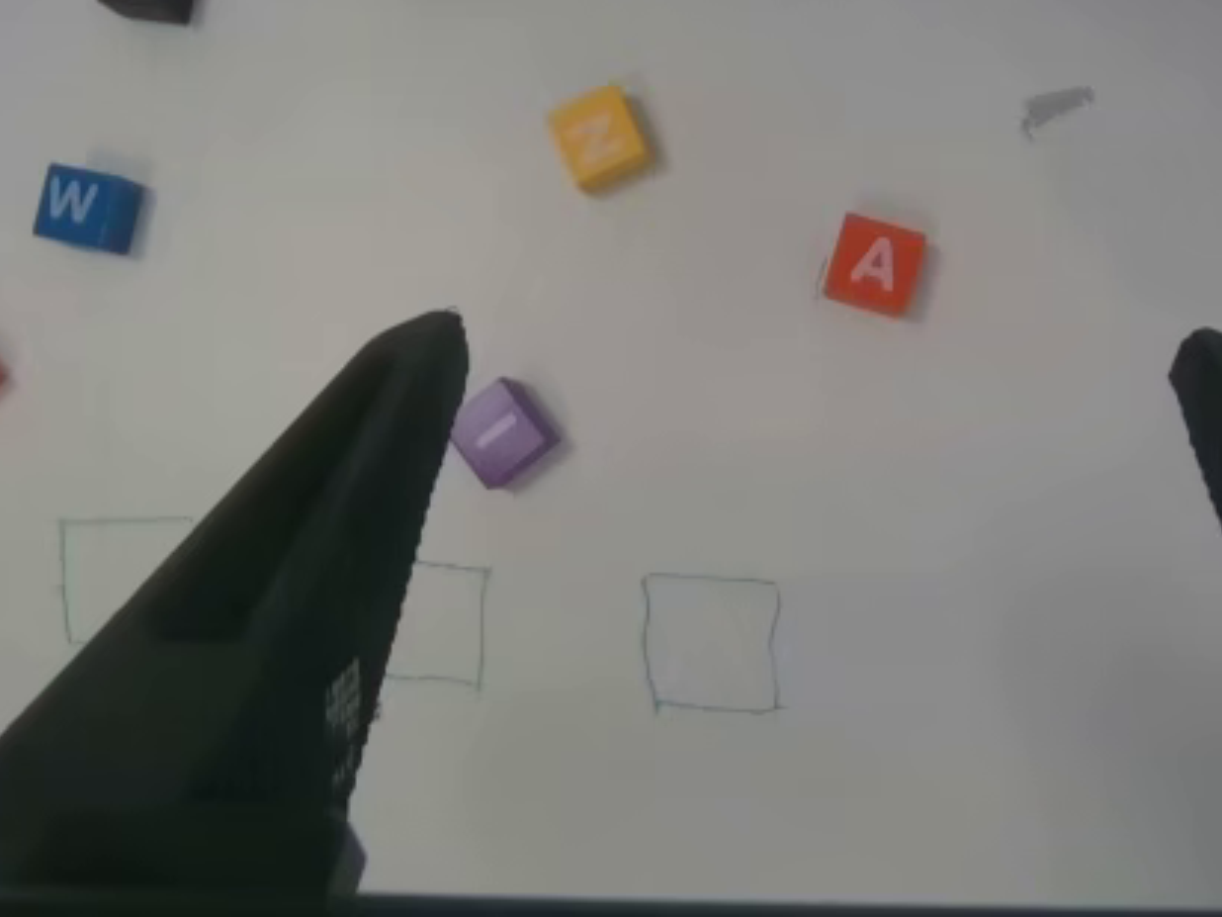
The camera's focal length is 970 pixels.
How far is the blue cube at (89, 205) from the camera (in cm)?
37.8
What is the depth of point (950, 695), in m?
0.344
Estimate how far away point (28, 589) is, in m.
0.376
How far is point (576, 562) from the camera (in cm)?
35.9
